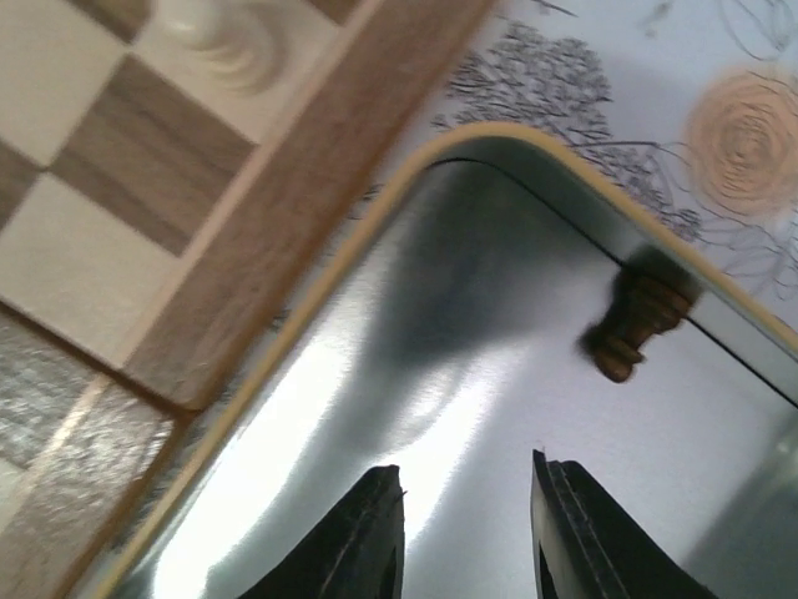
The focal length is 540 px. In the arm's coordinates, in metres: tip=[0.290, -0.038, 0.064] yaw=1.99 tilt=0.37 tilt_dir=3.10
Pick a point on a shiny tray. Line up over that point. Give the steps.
Shiny tray: pixel (428, 373)
Going straight down, the gripper lands at: (449, 407)
Gap right in the image ~ -0.005 m
Gap up in the image ~ 0.010 m
Image right, in the arm's axes = (cos(yaw), sin(yaw)) = (cos(1.99), sin(1.99)) = (-0.407, 0.913)
Image up, in the arm's axes = (-sin(yaw), cos(yaw)) = (-0.913, -0.407)
Move = gap right * image right + gap up * image up = -0.005 * (-0.407, 0.913) + 0.010 * (-0.913, -0.407) = (-0.007, -0.009) m
Goal = tip + move = (0.290, -0.038) + (-0.007, -0.009) = (0.283, -0.047) m
Distance to move = sqrt((-0.007)**2 + (-0.009)**2) = 0.011 m
Lined up before moving (within 0.02 m)? 0.011 < 0.02, so yes
